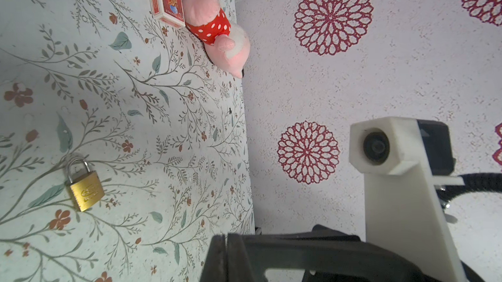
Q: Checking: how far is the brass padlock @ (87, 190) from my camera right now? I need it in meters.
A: Approximately 0.191 meters
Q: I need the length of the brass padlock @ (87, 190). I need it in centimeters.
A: Approximately 4.2 centimeters
